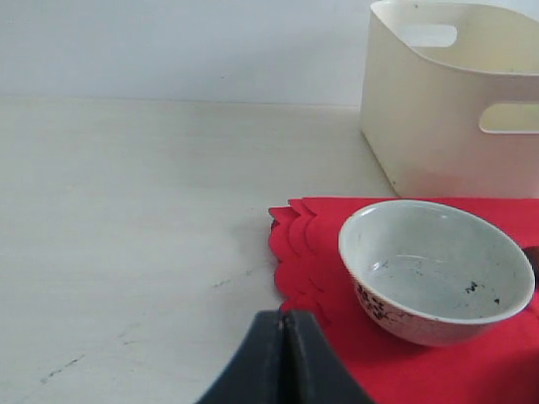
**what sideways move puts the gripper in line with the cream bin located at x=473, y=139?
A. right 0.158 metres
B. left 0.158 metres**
A.

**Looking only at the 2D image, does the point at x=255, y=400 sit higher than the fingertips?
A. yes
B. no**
B.

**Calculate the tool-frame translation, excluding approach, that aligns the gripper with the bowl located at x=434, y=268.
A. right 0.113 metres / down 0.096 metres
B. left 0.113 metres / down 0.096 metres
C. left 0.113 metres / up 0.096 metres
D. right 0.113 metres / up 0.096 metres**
A.

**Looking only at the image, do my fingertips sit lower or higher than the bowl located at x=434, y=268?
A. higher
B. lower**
B.

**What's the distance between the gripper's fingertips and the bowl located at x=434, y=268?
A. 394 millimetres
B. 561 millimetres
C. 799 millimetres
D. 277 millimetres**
D.

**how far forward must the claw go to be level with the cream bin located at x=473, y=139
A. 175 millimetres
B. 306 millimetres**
B.

